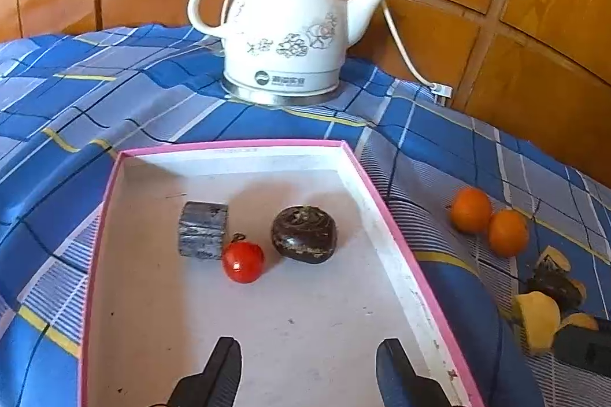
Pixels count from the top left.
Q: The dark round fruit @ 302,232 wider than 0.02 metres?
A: Yes
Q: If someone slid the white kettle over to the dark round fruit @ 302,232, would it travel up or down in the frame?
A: down
